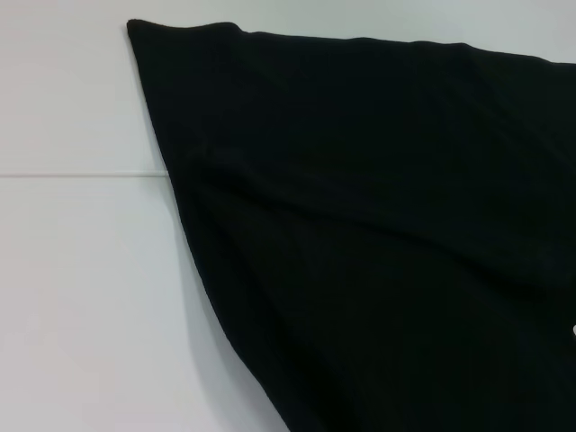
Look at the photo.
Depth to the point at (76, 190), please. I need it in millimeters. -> I'd estimate 282 millimeters.
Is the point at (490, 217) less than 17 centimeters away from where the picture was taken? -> nope
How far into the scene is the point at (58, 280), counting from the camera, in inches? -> Its depth is about 9.4 inches.
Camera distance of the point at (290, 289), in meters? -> Roughly 0.255 meters from the viewpoint.
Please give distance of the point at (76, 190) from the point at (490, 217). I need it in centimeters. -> About 24.5 centimeters apart.
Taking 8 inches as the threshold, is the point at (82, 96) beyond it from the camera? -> yep
